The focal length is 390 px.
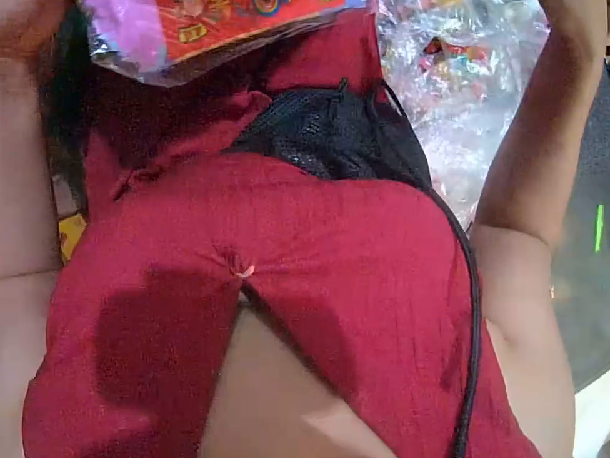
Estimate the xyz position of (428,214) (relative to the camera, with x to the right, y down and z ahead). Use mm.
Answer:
(72, -7, 218)

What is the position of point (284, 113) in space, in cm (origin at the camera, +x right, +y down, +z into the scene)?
(-1.8, -10.4, 33.5)

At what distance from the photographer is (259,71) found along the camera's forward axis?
1.118 feet

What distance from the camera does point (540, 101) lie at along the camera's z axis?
248 millimetres

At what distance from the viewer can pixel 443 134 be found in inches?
20.36

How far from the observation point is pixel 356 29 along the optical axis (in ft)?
1.062

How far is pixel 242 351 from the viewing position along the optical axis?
165mm

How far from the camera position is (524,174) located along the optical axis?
0.933 feet

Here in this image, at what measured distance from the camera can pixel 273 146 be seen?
32.1 centimetres

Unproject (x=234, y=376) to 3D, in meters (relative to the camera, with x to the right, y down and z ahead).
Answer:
(-0.029, 0.064, 0.155)

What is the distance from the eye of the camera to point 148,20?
184 millimetres

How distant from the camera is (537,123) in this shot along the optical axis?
0.257 meters
